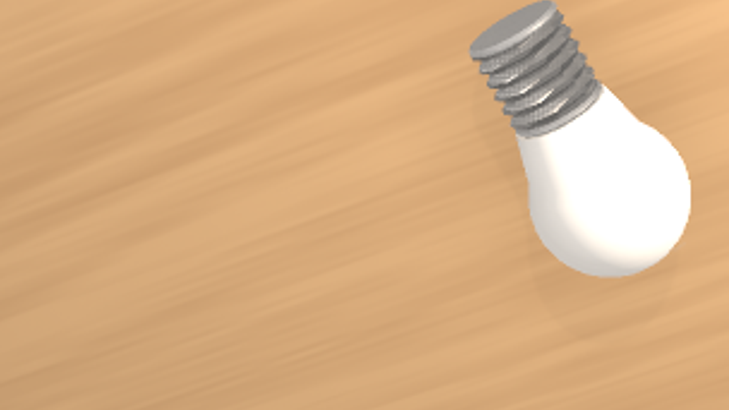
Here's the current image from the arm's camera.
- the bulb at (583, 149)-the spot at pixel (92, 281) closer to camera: the bulb at (583, 149)
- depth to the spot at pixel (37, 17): 11.8 inches
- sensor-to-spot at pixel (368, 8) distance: 11.4 inches
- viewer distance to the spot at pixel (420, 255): 12.5 inches
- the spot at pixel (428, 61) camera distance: 11.6 inches
